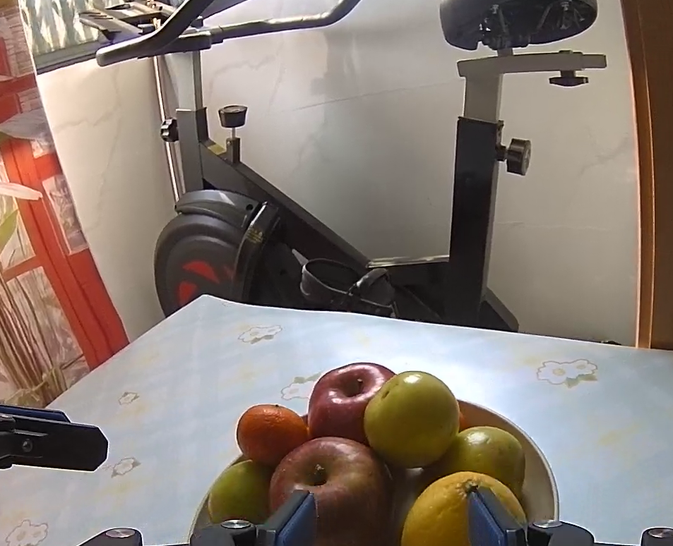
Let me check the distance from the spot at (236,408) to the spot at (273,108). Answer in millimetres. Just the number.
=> 973
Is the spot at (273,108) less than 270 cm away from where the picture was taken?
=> Yes
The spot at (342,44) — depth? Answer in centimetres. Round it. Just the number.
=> 108
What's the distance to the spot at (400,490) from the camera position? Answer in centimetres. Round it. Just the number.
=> 24
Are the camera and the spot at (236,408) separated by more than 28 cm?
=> Yes
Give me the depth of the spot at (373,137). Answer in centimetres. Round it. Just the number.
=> 113
